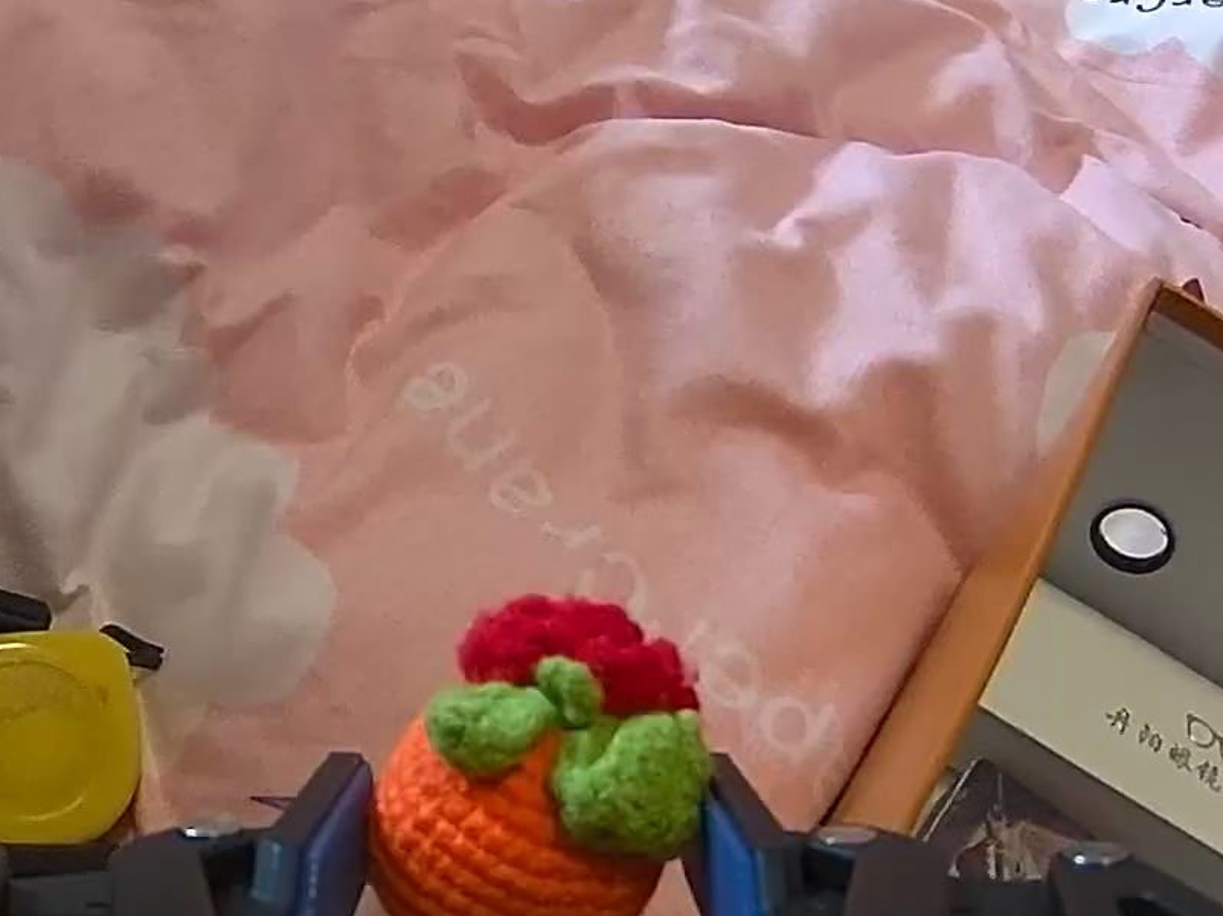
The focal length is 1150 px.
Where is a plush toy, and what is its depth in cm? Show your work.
Location: (537, 800)
Endpoints: (421, 714), (662, 866)
Size in the image = √((662 - 421)² + (866 - 714)²) = 285 px
Actual size ≈ 3.3 cm
Depth = focal length · actual size / size in the image = 1150 · 3.3 / 285 = 13.3 cm
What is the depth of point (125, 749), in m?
0.236
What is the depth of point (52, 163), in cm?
25.3
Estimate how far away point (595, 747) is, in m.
0.127
